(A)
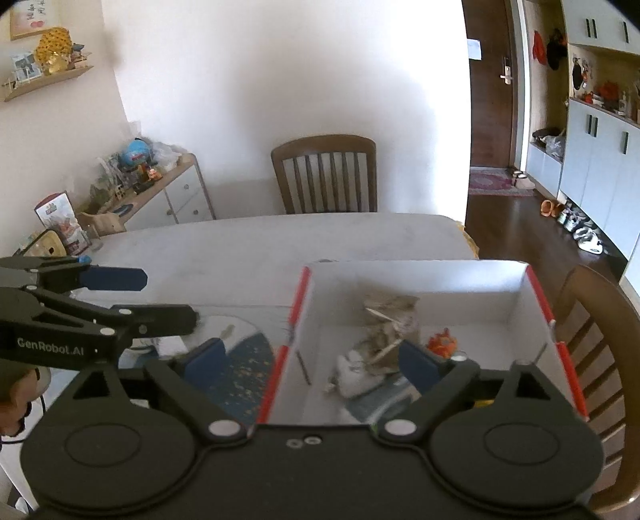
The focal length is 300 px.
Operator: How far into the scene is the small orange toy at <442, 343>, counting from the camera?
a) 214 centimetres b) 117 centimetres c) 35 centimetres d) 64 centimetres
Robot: c
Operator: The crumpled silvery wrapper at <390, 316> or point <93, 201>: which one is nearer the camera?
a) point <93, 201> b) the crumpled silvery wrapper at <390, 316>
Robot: b
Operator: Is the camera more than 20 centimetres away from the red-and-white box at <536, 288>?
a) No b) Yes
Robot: b
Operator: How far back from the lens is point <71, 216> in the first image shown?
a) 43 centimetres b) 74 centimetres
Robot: b
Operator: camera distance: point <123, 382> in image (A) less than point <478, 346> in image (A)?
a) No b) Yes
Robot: b
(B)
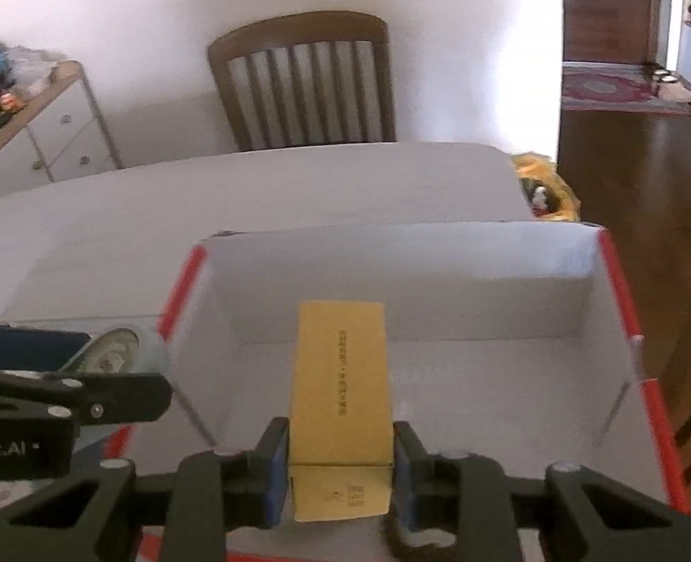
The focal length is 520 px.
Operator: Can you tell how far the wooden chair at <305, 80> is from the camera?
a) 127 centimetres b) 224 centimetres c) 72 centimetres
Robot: a
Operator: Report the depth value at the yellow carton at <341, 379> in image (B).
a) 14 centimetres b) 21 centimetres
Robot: a
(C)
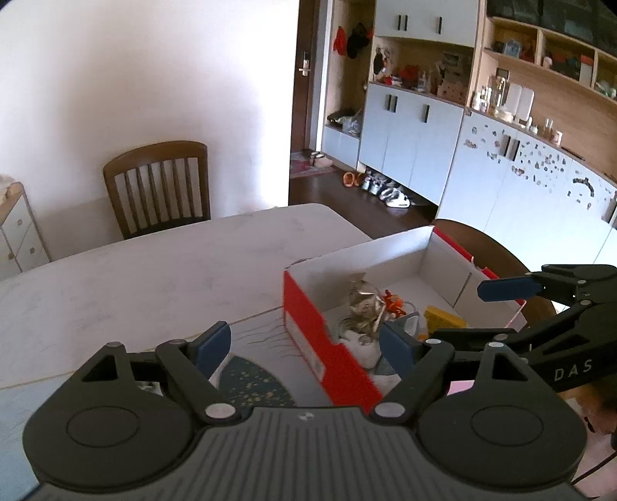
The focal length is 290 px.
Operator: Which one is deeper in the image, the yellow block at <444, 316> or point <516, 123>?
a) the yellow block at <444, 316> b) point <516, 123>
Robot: b
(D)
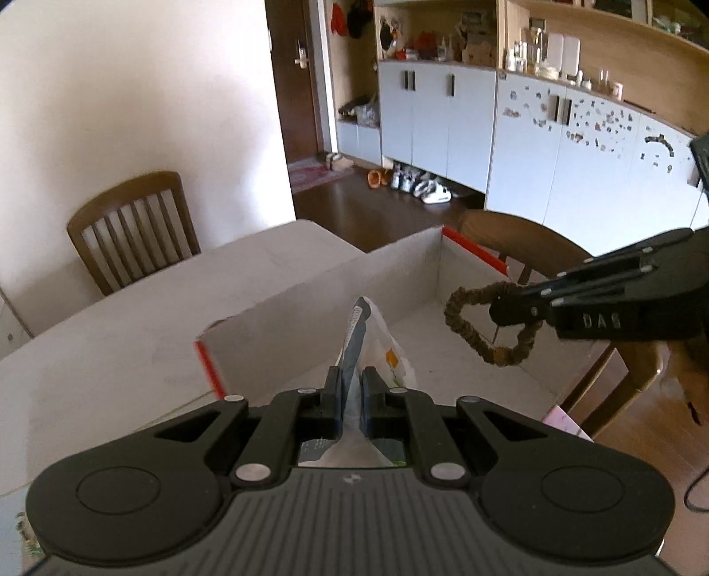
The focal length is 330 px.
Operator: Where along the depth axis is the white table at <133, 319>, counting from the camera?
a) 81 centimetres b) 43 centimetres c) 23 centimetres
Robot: b
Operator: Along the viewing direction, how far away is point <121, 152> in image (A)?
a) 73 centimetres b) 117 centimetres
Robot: b
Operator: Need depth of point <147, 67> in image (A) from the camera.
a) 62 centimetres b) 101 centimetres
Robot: b
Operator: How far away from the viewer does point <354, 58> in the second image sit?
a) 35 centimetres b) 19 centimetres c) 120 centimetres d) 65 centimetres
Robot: c
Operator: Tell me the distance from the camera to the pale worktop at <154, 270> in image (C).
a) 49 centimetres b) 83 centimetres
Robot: a
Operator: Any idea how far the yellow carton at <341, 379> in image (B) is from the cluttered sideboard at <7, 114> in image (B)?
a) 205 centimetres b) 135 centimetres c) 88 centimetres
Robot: b
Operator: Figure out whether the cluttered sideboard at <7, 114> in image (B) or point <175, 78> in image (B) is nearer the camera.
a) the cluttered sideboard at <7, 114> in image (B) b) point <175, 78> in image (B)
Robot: a
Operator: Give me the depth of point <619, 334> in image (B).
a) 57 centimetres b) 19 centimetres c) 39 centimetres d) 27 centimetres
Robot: d
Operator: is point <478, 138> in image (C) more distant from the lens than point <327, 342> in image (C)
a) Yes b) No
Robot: a
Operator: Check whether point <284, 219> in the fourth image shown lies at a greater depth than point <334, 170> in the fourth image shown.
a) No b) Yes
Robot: a
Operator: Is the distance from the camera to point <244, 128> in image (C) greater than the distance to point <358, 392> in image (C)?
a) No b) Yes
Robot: b
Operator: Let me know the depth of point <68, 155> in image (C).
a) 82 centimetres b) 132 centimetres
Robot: a
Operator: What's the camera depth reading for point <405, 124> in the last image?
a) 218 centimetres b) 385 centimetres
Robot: a
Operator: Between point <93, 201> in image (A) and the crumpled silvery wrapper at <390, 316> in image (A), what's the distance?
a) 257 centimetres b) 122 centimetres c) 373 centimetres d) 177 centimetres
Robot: b
